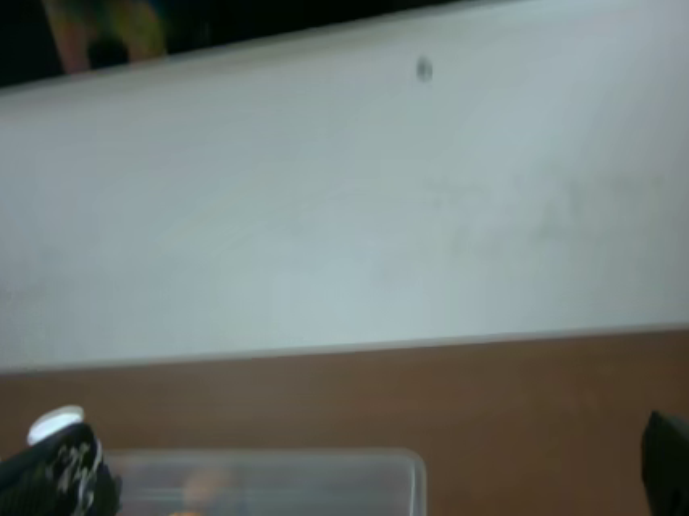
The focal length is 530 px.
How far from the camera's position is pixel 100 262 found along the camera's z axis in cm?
71.3

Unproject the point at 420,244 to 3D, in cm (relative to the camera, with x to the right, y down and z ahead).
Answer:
(9.4, -1.7, 64.9)

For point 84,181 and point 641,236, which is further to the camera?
point 84,181

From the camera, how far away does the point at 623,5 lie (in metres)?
0.536

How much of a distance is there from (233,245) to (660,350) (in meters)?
0.527

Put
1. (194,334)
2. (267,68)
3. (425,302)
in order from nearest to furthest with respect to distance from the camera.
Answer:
(267,68), (425,302), (194,334)

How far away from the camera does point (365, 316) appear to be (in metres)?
0.689

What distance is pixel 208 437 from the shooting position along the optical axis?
55.9 centimetres

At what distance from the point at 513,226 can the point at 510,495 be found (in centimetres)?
32.0

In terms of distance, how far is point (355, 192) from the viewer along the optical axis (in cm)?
63.8

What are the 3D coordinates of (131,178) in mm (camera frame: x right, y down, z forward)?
(-271, -102, 669)

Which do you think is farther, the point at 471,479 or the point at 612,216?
the point at 612,216

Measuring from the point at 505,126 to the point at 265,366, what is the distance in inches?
16.59

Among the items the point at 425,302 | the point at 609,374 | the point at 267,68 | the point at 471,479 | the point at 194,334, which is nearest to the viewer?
the point at 471,479

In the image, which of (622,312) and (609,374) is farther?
(622,312)

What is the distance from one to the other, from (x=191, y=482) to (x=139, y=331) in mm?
398

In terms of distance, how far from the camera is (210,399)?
2.080 feet

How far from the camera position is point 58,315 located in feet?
2.463

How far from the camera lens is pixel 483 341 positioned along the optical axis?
0.673 m

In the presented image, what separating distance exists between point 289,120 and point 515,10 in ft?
0.902

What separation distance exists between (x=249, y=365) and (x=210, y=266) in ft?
0.462

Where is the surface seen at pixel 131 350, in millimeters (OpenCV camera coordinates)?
(-306, 134, 754)

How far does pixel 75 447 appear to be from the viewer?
0.262ft
